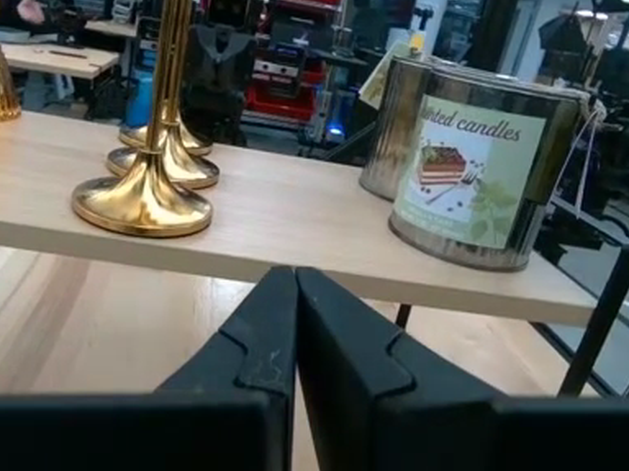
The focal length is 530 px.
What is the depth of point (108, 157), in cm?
30.9
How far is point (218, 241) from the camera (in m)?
0.240
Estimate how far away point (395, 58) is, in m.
0.352
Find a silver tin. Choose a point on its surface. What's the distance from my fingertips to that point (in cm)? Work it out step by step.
Where the fingertips would meet: pixel (297, 295), depth ≈ 11.0 cm
Silver tin: pixel (482, 165), depth ≈ 25.1 cm
Forward = object depth − fingertip depth = 25.1 − 11.0 = 14.1 cm
Right of the fingertips ≈ 10.1 cm
Down from the fingertips ≈ -3.7 cm
Total distance = √(forward² + right² + down²) = √(14.1² + 10.1² + (-3.7)²) = 17.7 cm
